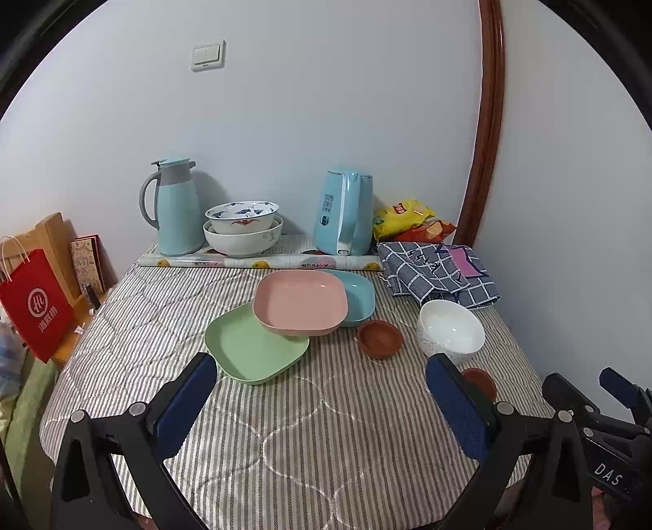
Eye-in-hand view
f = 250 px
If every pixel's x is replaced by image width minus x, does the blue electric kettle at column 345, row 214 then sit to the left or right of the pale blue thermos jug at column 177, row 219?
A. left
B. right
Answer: A
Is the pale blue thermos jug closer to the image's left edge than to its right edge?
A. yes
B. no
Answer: A
